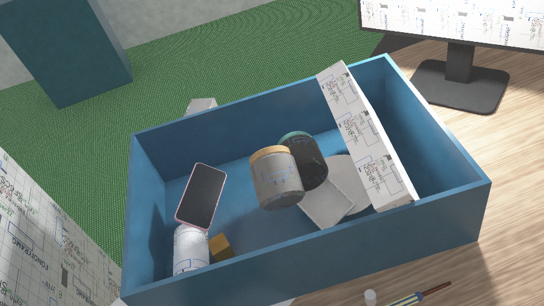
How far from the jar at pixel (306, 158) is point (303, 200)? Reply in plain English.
11.5 centimetres or so.
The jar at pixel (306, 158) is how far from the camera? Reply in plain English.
Roughly 76.4 centimetres from the viewpoint.
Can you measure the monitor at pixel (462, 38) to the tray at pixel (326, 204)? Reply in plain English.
approx 49.9 centimetres
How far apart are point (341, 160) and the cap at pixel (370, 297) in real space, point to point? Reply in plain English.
Around 32.7 centimetres, point to point.
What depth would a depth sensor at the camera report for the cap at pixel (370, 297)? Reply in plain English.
69.3 centimetres or so.
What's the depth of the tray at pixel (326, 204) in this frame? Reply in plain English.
82.9 centimetres from the camera.
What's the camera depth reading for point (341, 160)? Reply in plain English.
Roughly 92.9 centimetres from the viewpoint.
